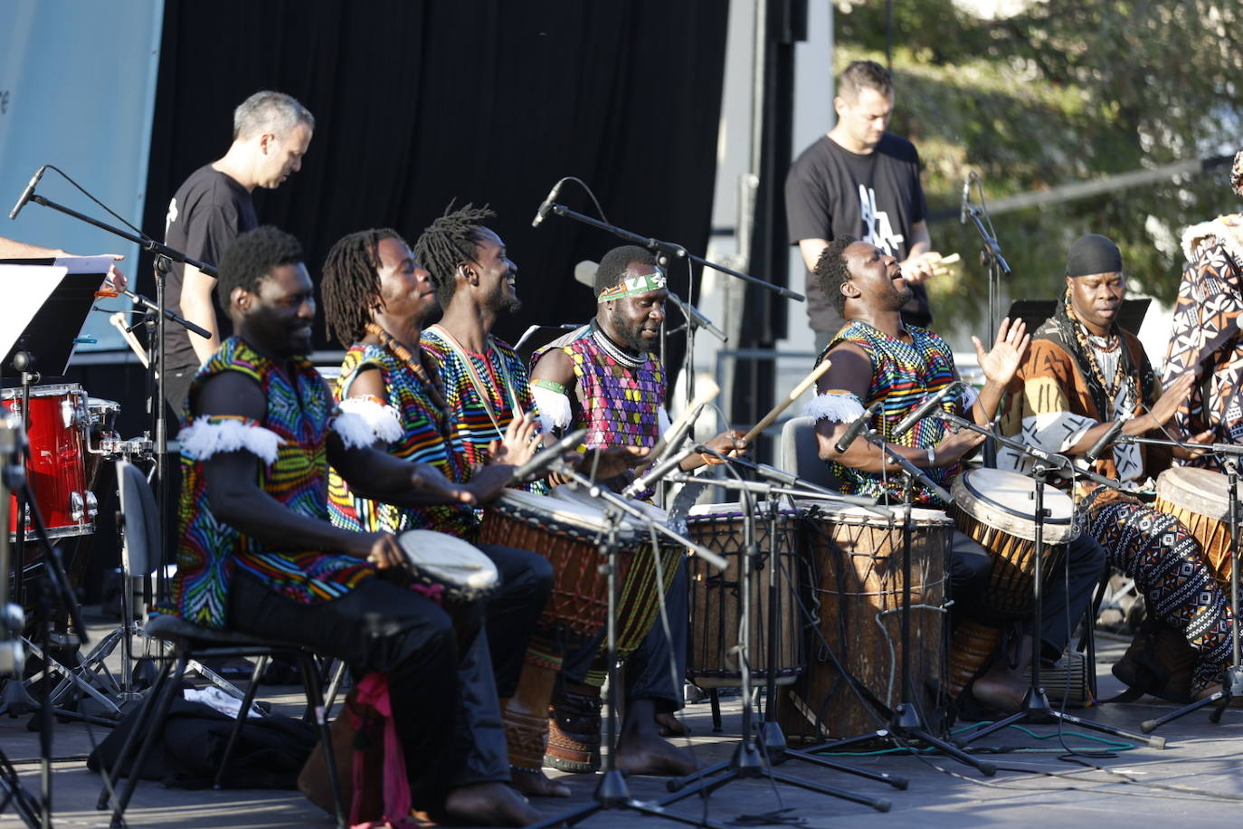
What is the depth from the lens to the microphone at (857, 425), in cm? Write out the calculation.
Opposite edges: (879, 403), (835, 451)
True span parallel to the image plane ~ 19.5 cm
Apparent span = sqrt((879 - 835)**2 + (451 - 403)**2) = 65 px
Focal length ~ 3490 px
Depth = focal length * true span / apparent span = 3490 * 19.5 / 65 = 1047.0 cm
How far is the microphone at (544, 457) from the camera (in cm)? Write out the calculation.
Opposite edges: (511, 484), (585, 429)
True span parallel to the image plane ~ 22.0 cm
Apparent span = sqrt((585 - 511)**2 + (484 - 429)**2) = 92 px
Depth = focal length * true span / apparent span = 3490 * 22.0 / 92 = 834.6 cm
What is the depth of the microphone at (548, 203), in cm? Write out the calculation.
Opposite edges: (565, 179), (532, 226)
True span parallel to the image plane ~ 20.7 cm
Apparent span = sqrt((565 - 532)**2 + (226 - 179)**2) = 57 px
Depth = focal length * true span / apparent span = 3490 * 20.7 / 57 = 1267.4 cm
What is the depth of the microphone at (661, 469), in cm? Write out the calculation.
Opposite edges: (622, 494), (698, 444)
True span parallel to the image plane ~ 23.4 cm
Apparent span = sqrt((698 - 622)**2 + (494 - 444)**2) = 91 px
Depth = focal length * true span / apparent span = 3490 * 23.4 / 91 = 897.4 cm
